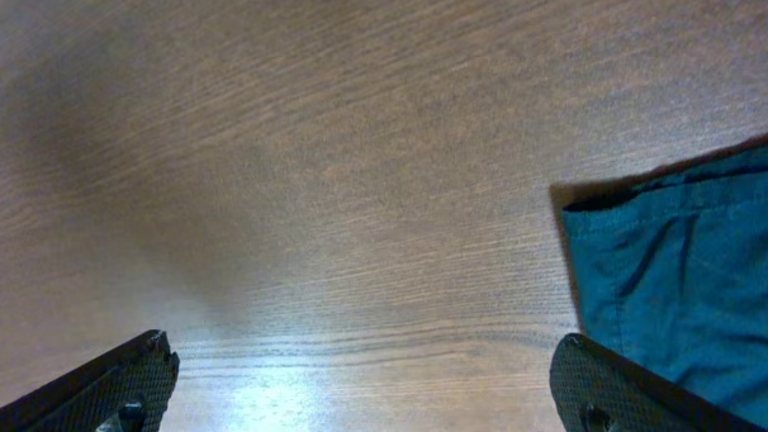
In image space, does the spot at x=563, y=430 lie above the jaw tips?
No.
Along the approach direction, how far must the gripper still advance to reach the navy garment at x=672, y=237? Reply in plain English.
In the gripper's forward direction, the gap from the tips to the navy garment at x=672, y=237 measures 4.0 inches.
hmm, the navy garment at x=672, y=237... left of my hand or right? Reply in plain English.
To bring the tool in line with the navy garment at x=672, y=237, nudge it right.
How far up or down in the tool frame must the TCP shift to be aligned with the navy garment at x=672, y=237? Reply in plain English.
The TCP, moving up or down in the gripper frame to center on the navy garment at x=672, y=237, needs to go 1.0 inches down.
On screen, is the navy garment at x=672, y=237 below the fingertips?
No.
